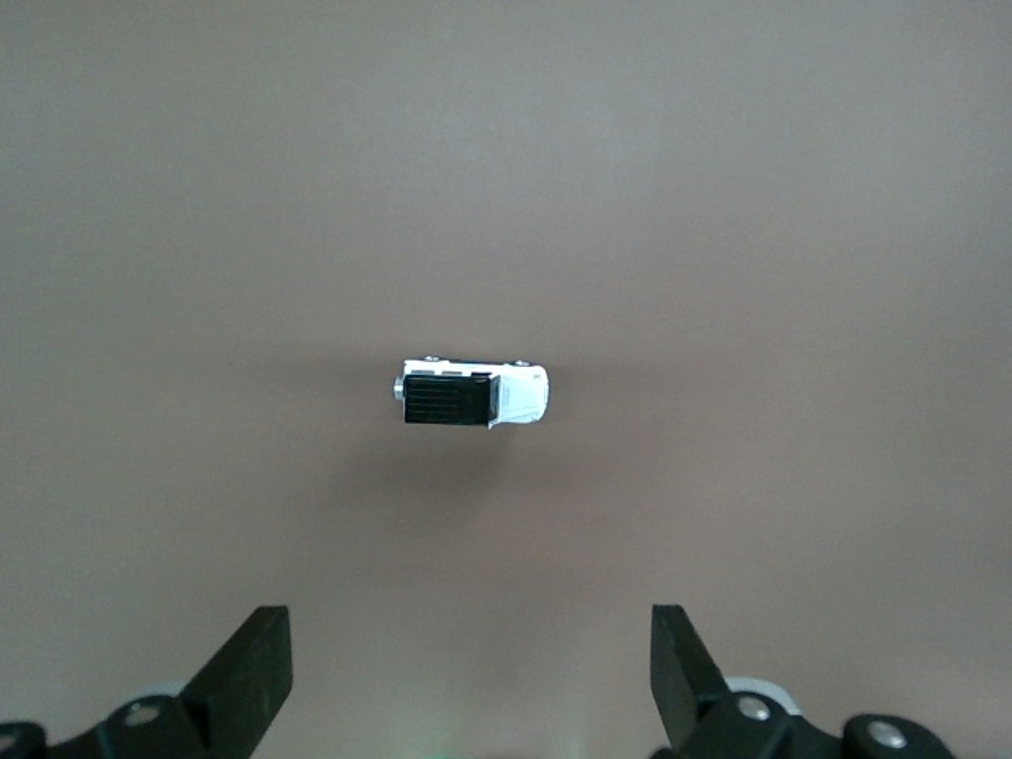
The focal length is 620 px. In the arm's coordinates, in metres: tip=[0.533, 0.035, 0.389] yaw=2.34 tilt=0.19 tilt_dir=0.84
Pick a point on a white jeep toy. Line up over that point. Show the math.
White jeep toy: pixel (445, 391)
Spot straight below the gripper: (492, 336)
Offset right in the picture: about -0.039 m
Offset up in the picture: about -0.035 m
Picture right, in the arm's axes = (cos(yaw), sin(yaw)) = (cos(2.34), sin(2.34)) = (-0.696, 0.718)
Picture up, in the arm's axes = (-sin(yaw), cos(yaw)) = (-0.718, -0.696)
Move = offset right * picture right + offset up * picture up = -0.039 * (-0.696, 0.718) + (-0.035) * (-0.718, -0.696) = (0.052, -0.004) m
Target = tip + move = (0.533, 0.035) + (0.052, -0.004) = (0.585, 0.031) m
Distance to move = sqrt(0.052^2 + (-0.004)^2) = 0.052 m
Already lined up (within 0.02 m)? 0.052 >= 0.02, so no
